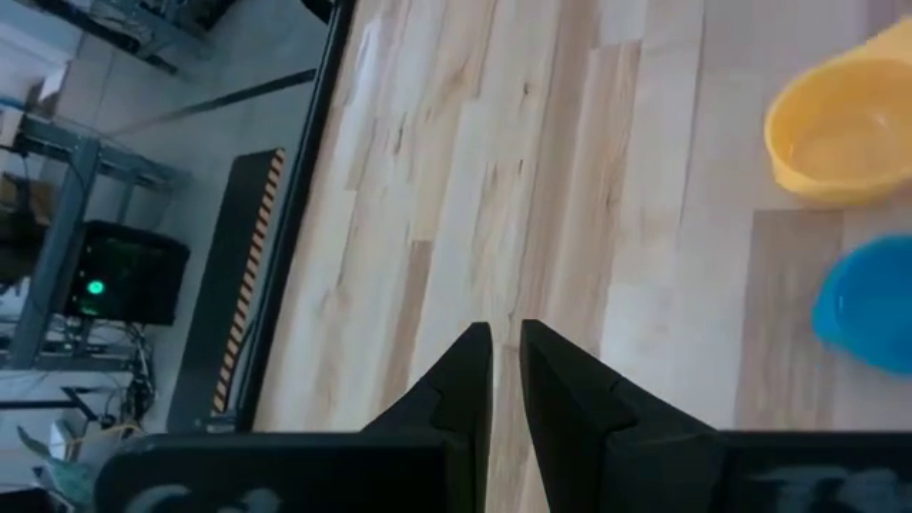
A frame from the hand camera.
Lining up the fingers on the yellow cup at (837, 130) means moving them 219mm to the right and 36mm up.
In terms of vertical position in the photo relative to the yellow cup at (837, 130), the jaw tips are further down.
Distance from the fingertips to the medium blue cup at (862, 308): 227mm.
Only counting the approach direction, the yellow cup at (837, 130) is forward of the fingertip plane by 193mm.
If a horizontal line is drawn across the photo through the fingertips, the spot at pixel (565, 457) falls below it.
